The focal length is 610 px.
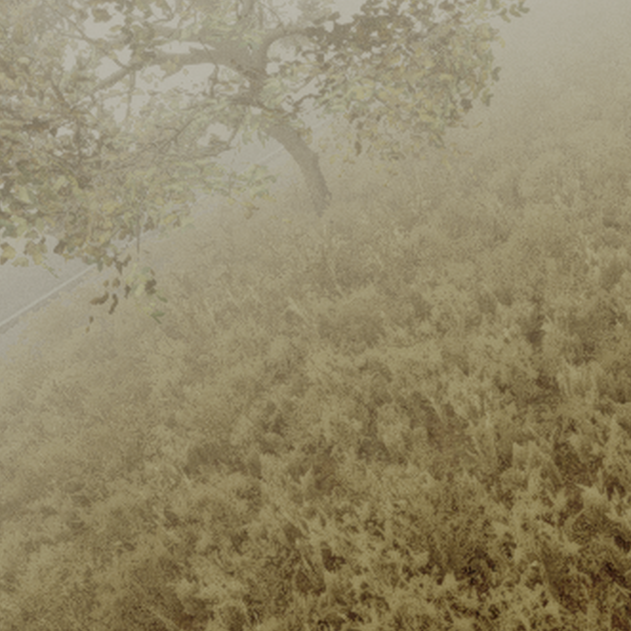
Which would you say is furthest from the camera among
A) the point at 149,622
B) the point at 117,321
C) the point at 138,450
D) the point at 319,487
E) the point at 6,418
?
the point at 117,321

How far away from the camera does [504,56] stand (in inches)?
663

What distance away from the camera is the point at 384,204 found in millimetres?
8688

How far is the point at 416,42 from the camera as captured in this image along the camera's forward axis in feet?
24.0

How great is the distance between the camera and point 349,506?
4.56 metres

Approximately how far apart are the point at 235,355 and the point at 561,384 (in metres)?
3.62

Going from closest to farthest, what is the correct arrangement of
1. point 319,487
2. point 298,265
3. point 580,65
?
point 319,487, point 298,265, point 580,65

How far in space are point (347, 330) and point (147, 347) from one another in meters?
3.48

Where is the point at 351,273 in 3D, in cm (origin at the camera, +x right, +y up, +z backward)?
(52, 58, -812)

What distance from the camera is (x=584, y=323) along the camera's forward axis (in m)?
5.30

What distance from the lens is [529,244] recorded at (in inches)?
245

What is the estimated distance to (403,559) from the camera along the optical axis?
3779 millimetres

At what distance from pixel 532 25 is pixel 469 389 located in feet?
61.3

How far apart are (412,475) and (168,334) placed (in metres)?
5.89

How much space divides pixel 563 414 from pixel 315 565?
2102mm

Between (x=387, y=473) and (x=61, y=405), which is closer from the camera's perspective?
(x=387, y=473)

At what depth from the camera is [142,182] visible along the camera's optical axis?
705 cm

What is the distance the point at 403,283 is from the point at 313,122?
1417cm

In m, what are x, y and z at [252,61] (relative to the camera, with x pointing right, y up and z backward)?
(-0.98, 4.16, -9.88)

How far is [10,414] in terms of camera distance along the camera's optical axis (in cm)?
899

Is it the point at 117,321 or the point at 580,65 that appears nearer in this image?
the point at 117,321

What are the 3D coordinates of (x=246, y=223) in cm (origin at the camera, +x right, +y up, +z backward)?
(-125, 180, -1193)

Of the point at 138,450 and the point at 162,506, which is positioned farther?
the point at 138,450
